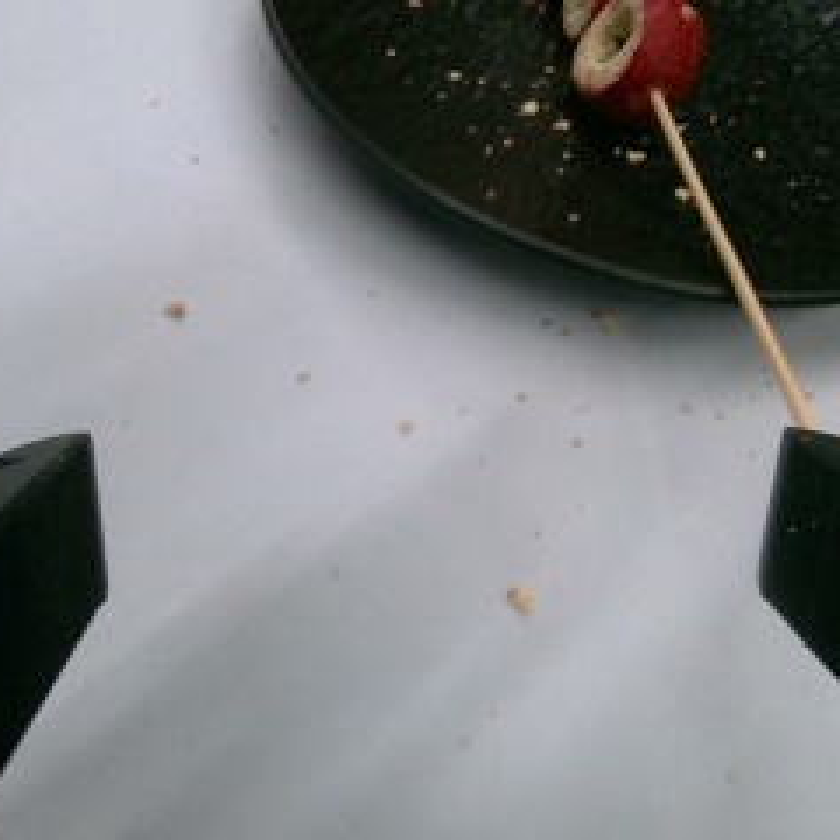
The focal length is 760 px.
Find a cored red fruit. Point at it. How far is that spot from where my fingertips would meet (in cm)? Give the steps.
Where the fingertips would meet: at (419, 470), depth ≈ 11.4 cm
Cored red fruit: at (638, 50), depth ≈ 18.3 cm
Forward = object depth − fingertip depth = 18.3 − 11.4 = 6.9 cm
Right of the fingertips ≈ 5.9 cm
Down from the fingertips ≈ -9.7 cm
Straight-line distance = √(forward² + right² + down²) = √(6.9² + 5.9² + (-9.7)²) = 13.3 cm
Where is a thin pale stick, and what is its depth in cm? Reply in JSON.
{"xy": [736, 267], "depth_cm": 15.5}
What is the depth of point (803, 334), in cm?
18.1
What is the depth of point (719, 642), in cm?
14.0
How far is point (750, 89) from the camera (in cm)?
21.4
